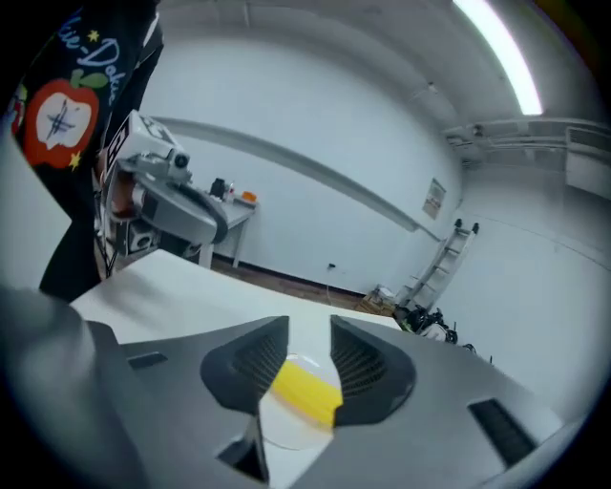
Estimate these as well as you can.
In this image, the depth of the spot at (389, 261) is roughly 2.01 meters.
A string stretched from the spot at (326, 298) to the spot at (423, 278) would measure 1.83 meters.
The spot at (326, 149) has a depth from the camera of 1.37 meters.
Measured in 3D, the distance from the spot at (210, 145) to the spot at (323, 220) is 1.53 meters.
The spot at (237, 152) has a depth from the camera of 1.29 meters.
